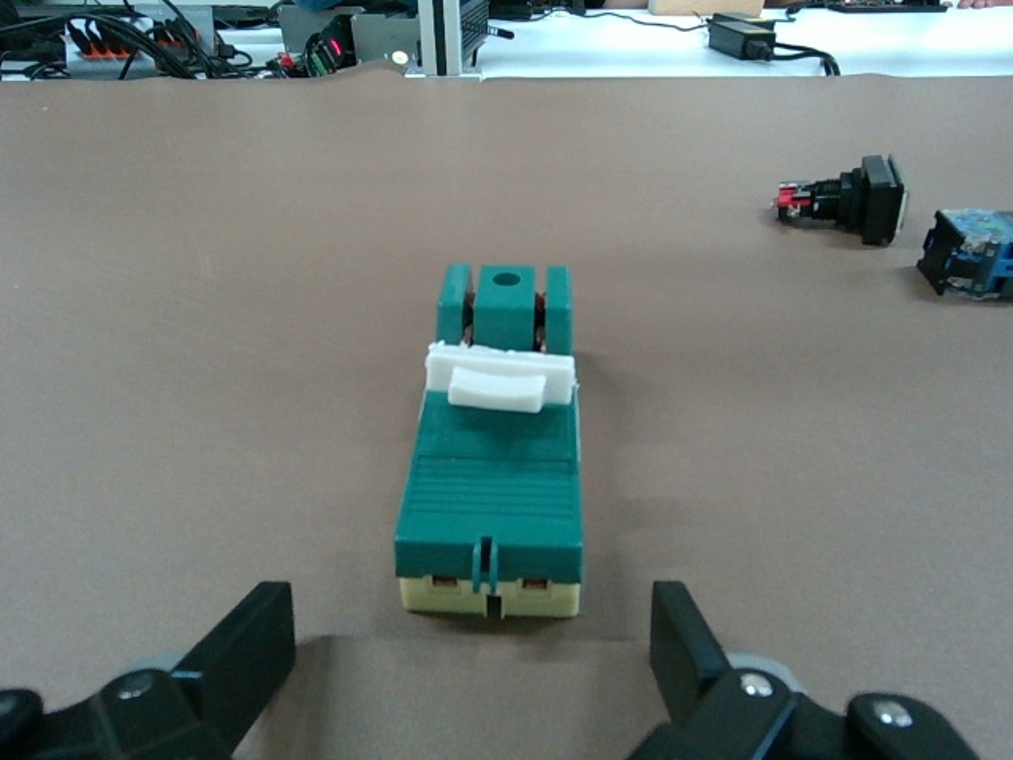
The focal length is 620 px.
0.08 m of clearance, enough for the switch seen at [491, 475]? yes
